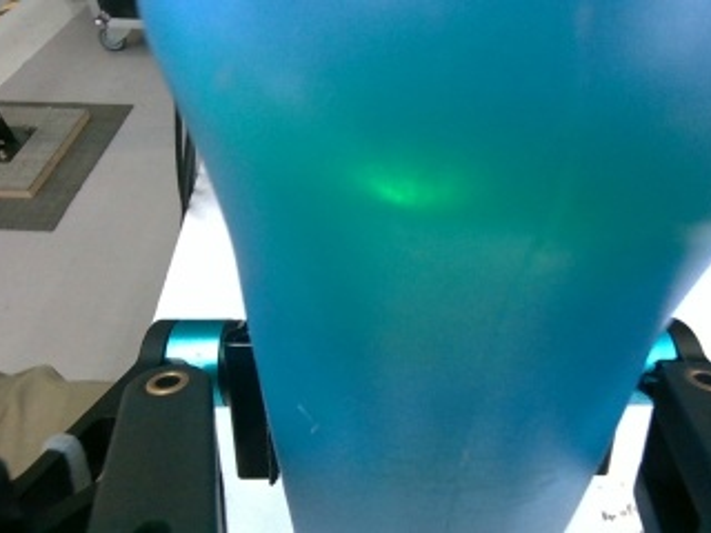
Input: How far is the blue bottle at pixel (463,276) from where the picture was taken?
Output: I'd say 46 mm.
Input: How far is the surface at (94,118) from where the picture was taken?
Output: I'd say 2014 mm.
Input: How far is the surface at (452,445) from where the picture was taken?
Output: I'd say 62 mm.
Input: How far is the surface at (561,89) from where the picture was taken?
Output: I'd say 36 mm.
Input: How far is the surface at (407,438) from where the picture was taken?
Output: I'd say 62 mm.
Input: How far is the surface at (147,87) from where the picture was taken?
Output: I'd say 2209 mm.
